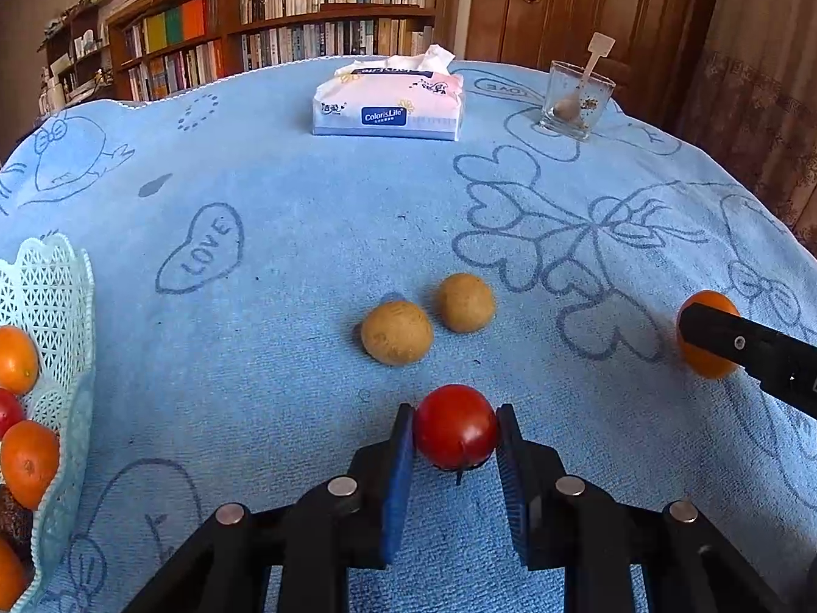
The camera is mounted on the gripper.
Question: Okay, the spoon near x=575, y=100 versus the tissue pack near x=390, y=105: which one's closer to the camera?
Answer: It looks like the tissue pack is nearer.

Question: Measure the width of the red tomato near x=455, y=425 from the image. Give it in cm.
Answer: 2.7 centimeters wide.

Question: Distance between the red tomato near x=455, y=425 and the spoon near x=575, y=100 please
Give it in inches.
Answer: Around 13.9 inches.

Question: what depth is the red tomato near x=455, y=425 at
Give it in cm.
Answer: 10.8 centimeters, roughly.

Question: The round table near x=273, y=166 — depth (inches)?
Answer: Close to 9.6 inches.

